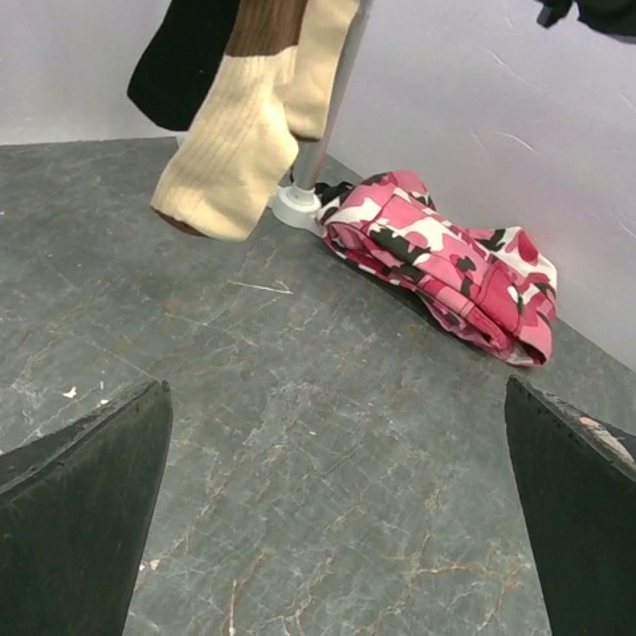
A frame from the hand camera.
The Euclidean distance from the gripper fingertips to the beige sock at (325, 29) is 28.4 centimetres.
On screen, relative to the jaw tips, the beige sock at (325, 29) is higher.
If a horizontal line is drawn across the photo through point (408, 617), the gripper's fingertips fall above it.
